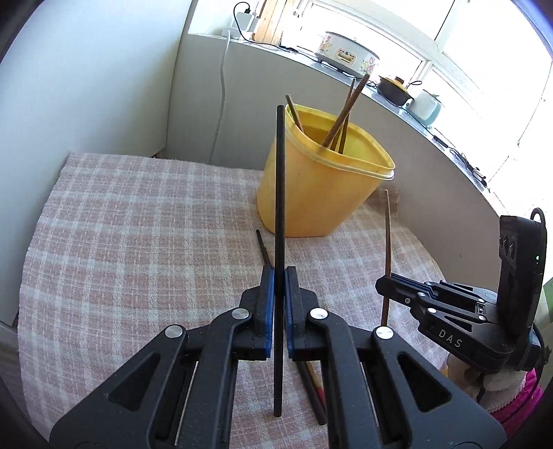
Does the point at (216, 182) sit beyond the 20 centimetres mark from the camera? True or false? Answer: True.
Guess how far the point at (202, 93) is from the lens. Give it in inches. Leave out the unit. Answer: 16
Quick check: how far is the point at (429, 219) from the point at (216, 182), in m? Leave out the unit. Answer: 0.44
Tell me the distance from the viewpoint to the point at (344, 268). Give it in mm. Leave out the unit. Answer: 298
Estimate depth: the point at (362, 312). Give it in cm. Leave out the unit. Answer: 26
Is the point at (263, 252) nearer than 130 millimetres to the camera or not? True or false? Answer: False.
